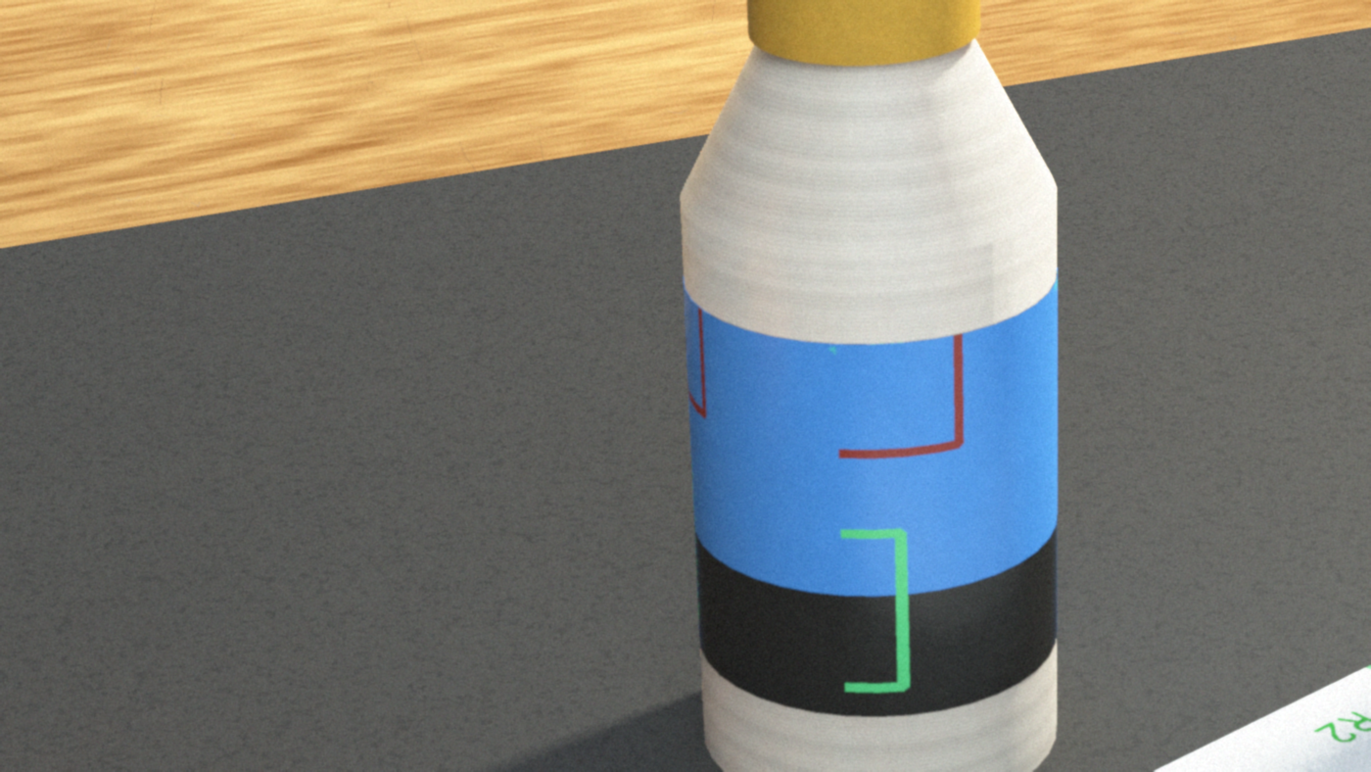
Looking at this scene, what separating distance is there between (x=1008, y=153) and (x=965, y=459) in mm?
40

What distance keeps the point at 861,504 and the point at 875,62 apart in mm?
57

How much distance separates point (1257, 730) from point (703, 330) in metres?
0.09

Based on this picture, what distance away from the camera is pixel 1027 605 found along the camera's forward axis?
47.1 cm

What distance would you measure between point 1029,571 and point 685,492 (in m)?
0.11

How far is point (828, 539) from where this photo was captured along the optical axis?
1.500 feet

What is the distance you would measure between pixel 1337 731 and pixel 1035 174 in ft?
0.27

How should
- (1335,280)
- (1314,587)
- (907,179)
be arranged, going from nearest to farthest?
(907,179) < (1314,587) < (1335,280)

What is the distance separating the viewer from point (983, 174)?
44.6 centimetres

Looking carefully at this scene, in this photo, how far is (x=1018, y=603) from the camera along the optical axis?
0.47 m

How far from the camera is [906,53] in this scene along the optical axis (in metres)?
0.44

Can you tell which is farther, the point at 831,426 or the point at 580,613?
the point at 580,613

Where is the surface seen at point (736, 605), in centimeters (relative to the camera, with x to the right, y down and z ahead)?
(0.7, 2.9, 47.0)

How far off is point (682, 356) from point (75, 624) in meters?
0.13

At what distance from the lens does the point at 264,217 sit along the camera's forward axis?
2.282 ft

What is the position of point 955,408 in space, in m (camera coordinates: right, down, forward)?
(0.035, 0.003, 0.451)

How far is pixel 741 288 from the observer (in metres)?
0.45

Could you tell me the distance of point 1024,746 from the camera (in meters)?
0.48

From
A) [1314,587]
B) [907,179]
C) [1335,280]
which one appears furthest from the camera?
[1335,280]

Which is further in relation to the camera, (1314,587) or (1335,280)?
(1335,280)

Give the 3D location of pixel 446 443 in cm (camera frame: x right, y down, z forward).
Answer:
(-4.0, 1.0, 59.1)

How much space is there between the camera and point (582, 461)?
0.58 meters

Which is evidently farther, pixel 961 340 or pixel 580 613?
pixel 580 613
